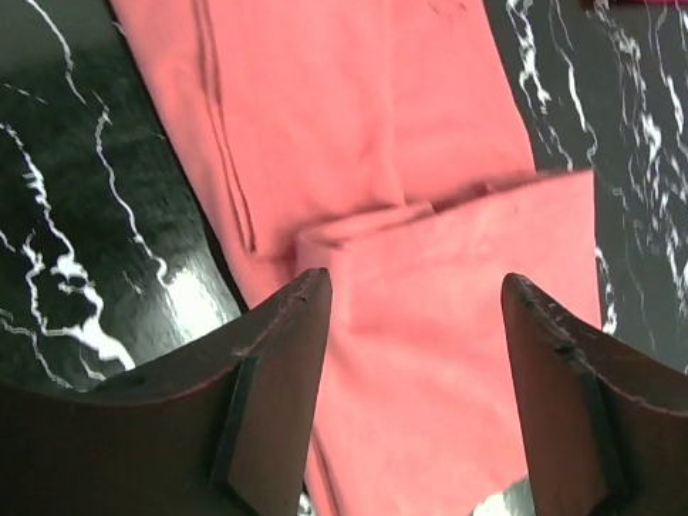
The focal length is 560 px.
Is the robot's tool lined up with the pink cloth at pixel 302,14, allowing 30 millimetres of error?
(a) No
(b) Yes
a
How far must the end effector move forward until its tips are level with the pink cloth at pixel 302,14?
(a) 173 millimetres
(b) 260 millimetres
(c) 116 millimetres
a
